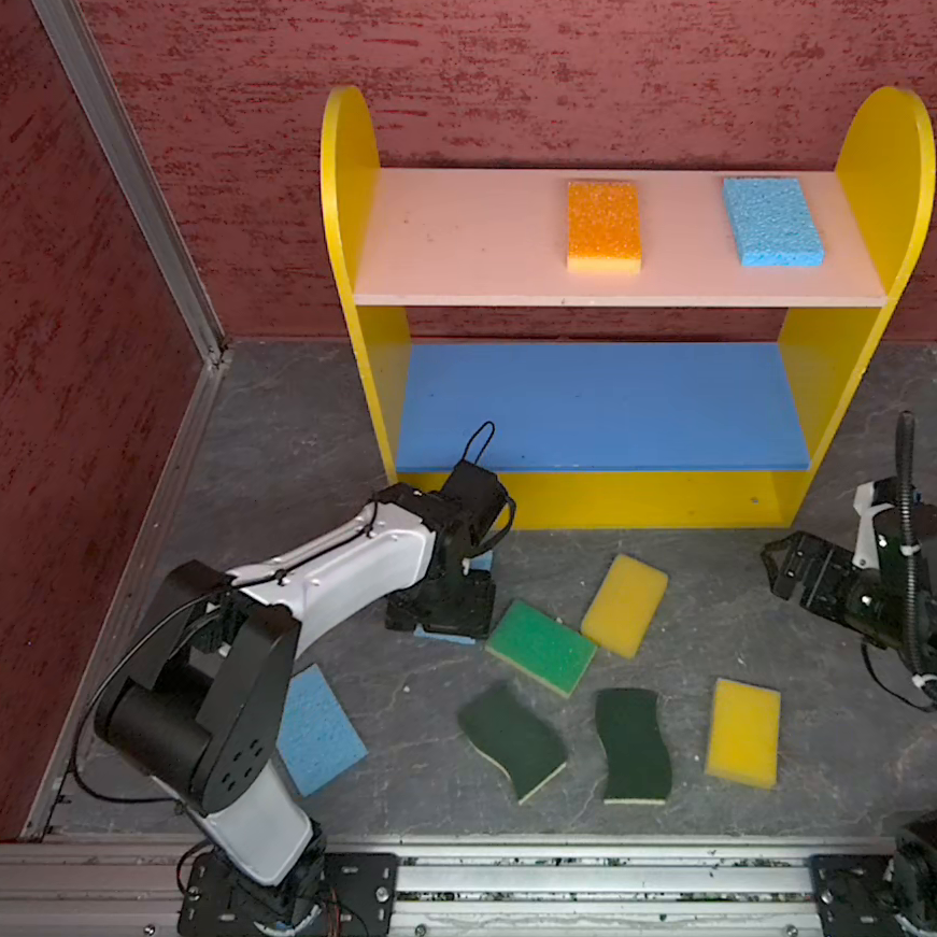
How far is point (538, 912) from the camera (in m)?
0.75
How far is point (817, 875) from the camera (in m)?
0.77
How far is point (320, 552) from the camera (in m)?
0.56
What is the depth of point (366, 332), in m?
0.74
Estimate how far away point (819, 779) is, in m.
0.83
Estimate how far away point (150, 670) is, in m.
0.47
